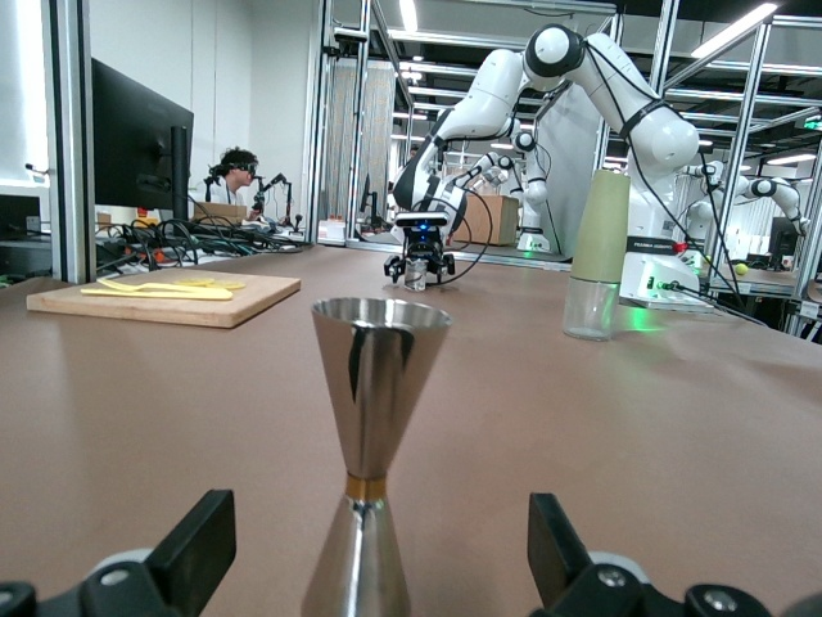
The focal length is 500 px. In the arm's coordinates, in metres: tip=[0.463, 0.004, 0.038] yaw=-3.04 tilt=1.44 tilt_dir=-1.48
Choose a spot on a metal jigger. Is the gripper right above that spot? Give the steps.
Metal jigger: at (378, 343)
Where the gripper would land: (384, 502)
Offset right in the picture ≈ -0.005 m
Offset up in the picture ≈ -0.011 m (measured parallel to the ground, though from here the point appears above the landing spot)
Picture right, in the arm's axes = (cos(yaw), sin(yaw)) = (cos(-3.04), sin(-3.04)) = (-0.995, -0.101)
Picture up, in the arm's axes = (-sin(yaw), cos(yaw)) = (0.101, -0.995)
Move = offset right × picture right + offset up × picture up = -0.005 × (-0.995, -0.101) + (-0.011) × (0.101, -0.995) = (0.004, 0.011) m
New position = tip + move = (0.463, 0.004) + (0.004, 0.011) = (0.467, 0.015) m
Distance to move = √(0.004² + 0.011²) = 0.012 m
Lined up (within 0.02 m)? 0.012 < 0.02, so yes
